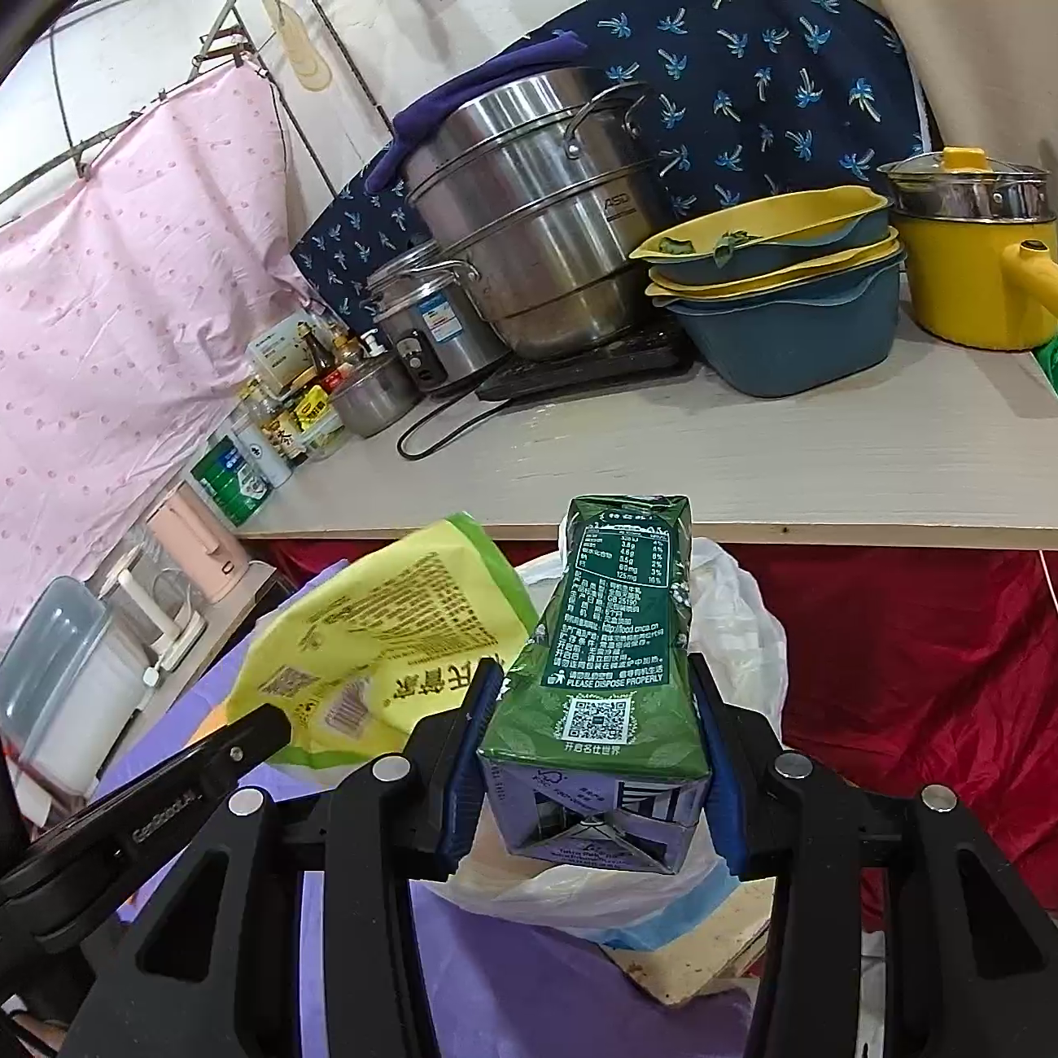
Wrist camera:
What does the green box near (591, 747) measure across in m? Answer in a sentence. Measured across, the green box near (591, 747) comes to 0.038 m.
